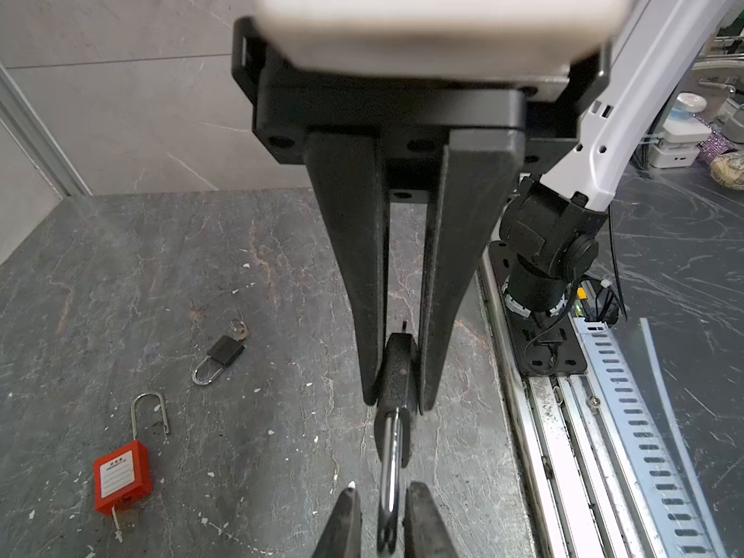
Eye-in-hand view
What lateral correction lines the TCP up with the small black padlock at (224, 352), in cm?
My estimate is 17.6 centimetres to the left.
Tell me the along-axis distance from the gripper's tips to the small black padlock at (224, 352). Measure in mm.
Approximately 290 millimetres.
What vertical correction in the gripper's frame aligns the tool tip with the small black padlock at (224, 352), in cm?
Shift 14.4 centimetres down.
